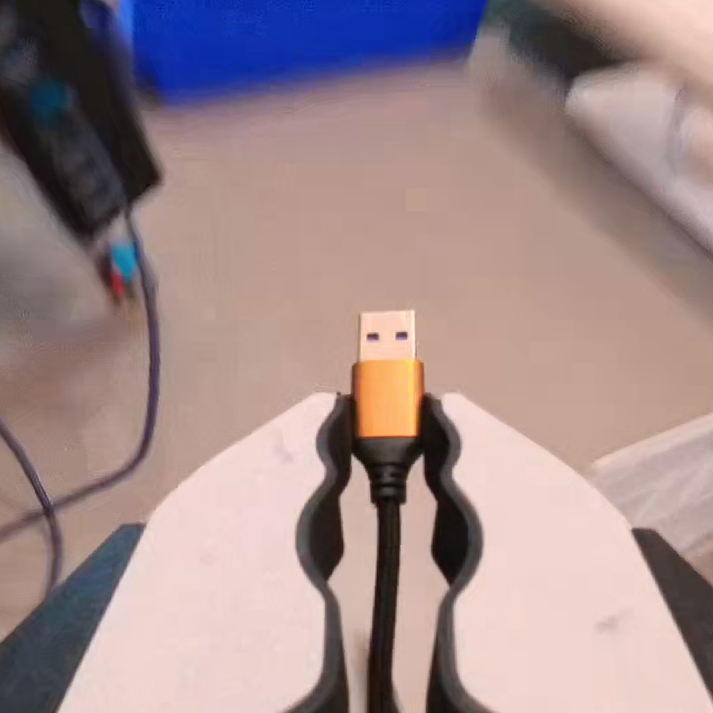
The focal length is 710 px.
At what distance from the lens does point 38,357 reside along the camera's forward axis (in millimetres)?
370

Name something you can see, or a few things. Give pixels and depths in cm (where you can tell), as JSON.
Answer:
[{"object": "orange-collared USB-A plug", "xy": [387, 382], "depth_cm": 13.2}, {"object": "black cord", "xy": [384, 655]}]

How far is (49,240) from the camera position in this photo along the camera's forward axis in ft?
1.405

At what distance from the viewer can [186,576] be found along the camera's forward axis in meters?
0.084

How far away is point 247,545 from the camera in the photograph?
0.293ft
